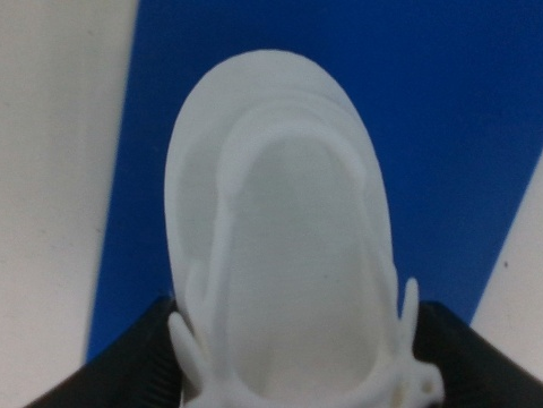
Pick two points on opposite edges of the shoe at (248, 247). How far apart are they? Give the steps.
Real span ~ 5.9 cm
Edges: (170, 264), (389, 218)
Apparent span = sqrt((389 - 170)**2 + (264 - 218)**2) = 224 px
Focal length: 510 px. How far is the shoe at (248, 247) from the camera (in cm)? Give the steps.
Depth = focal length * real span / apparent span = 510 * 5.9 / 224 = 13.4 cm
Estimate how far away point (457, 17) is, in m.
0.116
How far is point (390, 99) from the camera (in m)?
0.123
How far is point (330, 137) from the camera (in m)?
0.129
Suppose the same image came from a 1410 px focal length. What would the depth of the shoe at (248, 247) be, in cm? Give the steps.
Depth = focal length * real span / apparent span = 1410 * 5.9 / 224 = 37.1 cm
